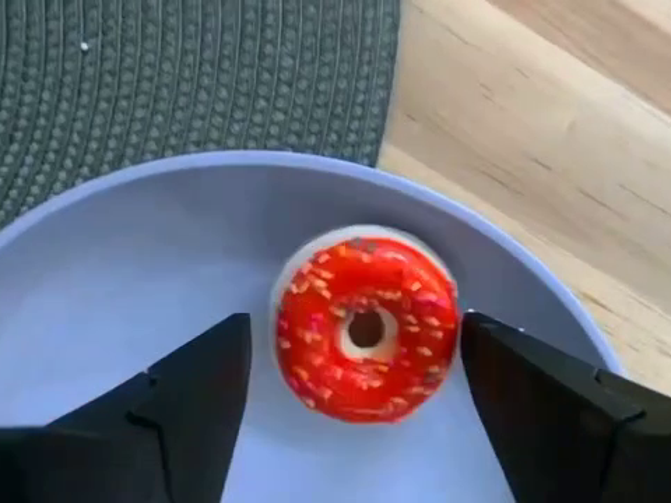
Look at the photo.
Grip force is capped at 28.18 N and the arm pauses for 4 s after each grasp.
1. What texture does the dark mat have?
Woven, with ribbed lines
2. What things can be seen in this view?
Donut, plate, mat, wooden table, gripper fingers
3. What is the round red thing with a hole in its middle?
It is a toy donut with red icing and sprinkles.
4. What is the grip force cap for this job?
28.18 N
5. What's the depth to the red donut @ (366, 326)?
10.6 centimetres.
